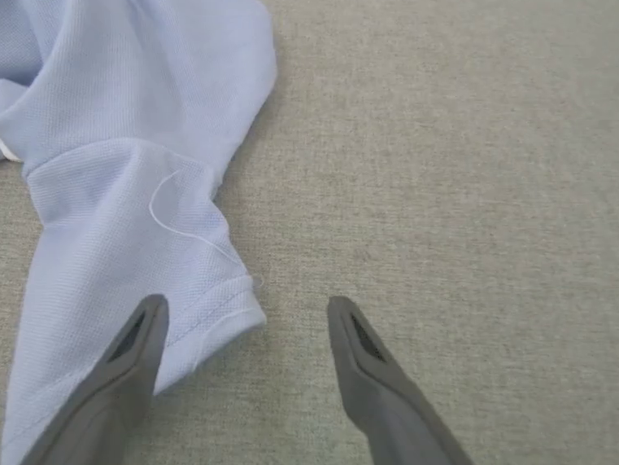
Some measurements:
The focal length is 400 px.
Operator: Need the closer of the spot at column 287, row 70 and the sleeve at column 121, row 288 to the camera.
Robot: the sleeve at column 121, row 288
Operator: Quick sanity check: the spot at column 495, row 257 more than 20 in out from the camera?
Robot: no
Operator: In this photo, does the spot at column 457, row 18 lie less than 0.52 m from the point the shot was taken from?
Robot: yes
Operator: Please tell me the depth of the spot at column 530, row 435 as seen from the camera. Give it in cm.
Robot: 14.3 cm
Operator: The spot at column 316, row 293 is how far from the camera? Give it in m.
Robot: 0.161 m
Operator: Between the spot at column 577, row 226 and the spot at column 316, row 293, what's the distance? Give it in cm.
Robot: 12.6 cm
